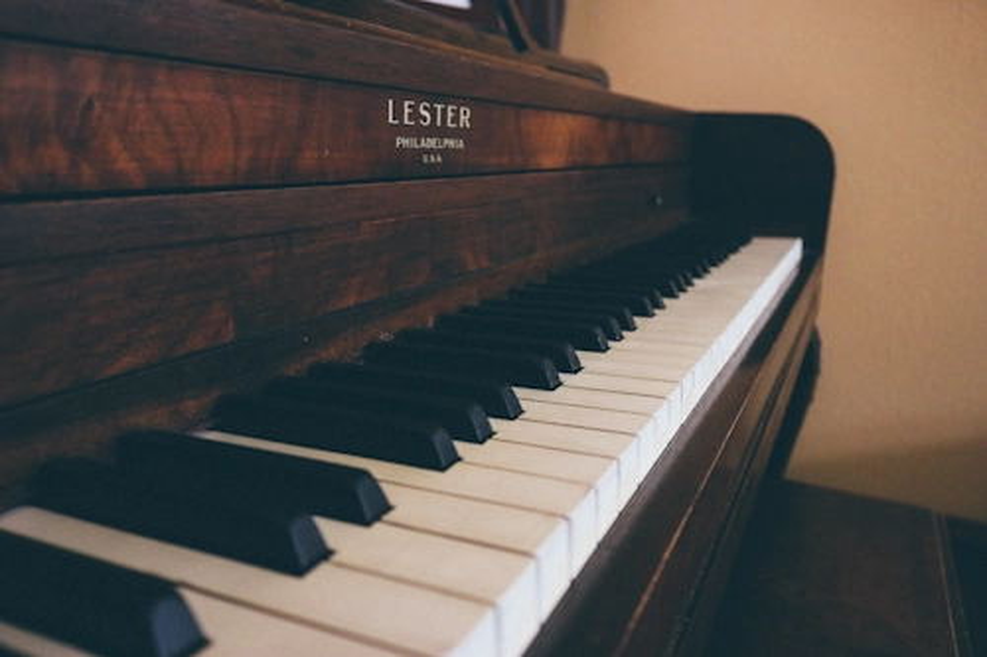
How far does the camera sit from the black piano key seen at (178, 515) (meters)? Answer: 0.317m
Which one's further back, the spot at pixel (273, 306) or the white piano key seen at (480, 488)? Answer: The spot at pixel (273, 306)
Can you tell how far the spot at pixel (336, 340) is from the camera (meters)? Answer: 0.472m
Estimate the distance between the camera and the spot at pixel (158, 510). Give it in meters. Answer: 0.321m
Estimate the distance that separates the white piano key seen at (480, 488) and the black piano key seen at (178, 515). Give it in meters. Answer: 0.092m
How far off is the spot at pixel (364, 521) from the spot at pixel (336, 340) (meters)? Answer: 0.160m
